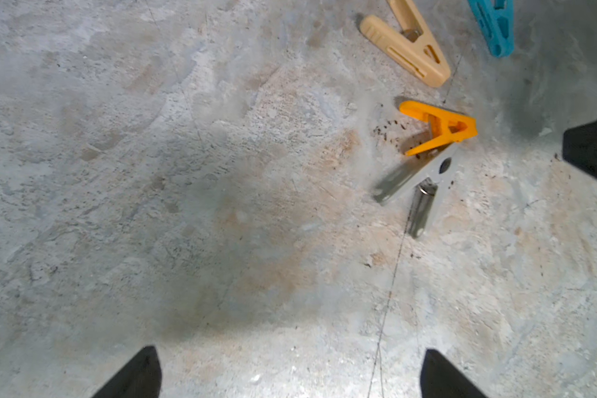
Would turning the camera to the left make the beige clothespin near x=412, y=46 drift toward the edge of the frame?

yes

With a gradient filter shading the lower part of the frame, which of the orange clothespin near x=453, y=128 or the beige clothespin near x=412, y=46 receives heavier shading?

the orange clothespin

